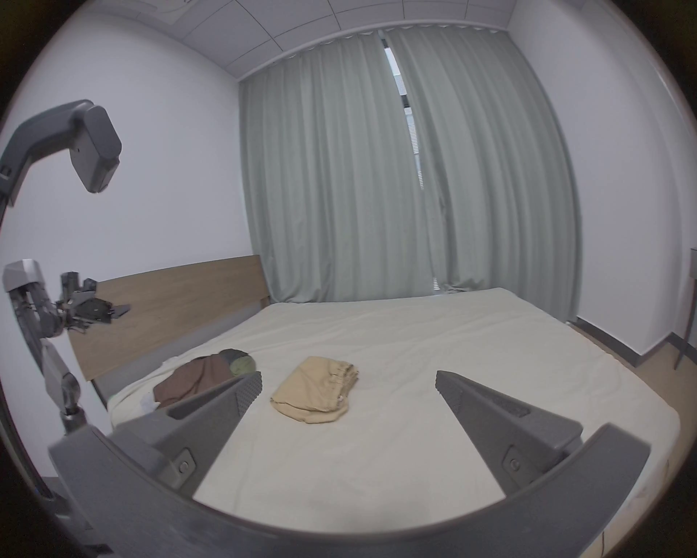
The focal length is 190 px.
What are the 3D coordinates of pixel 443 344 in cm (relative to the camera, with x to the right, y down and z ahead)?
(38.2, 26.0, 68.6)

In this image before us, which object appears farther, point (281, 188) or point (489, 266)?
point (281, 188)

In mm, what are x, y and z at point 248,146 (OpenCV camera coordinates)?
(-920, -1231, 1403)

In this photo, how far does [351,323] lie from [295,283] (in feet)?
2.474

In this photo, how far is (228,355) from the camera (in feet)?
2.332

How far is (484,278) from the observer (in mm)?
1222

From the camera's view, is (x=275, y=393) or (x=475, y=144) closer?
(x=275, y=393)

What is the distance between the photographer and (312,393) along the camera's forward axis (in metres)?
0.494

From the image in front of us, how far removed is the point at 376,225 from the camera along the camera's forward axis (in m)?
1.362

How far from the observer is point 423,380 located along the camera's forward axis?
20.13 inches

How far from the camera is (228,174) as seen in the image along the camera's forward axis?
4.426 feet

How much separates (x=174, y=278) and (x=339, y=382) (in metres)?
1.102

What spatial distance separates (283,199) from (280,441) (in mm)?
1624

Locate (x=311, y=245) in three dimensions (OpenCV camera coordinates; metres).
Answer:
(-0.292, -0.279, 1.497)

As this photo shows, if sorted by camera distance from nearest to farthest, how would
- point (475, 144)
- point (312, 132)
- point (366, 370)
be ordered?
1. point (366, 370)
2. point (475, 144)
3. point (312, 132)

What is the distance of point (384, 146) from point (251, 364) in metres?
1.580

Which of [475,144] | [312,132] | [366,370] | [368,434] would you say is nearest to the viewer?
[368,434]

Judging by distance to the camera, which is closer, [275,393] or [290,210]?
[275,393]

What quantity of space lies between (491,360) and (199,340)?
149.9cm

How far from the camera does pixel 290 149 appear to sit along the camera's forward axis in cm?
137.8

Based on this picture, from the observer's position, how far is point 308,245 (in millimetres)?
1535

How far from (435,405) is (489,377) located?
20.6 cm

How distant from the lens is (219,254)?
4.141 feet
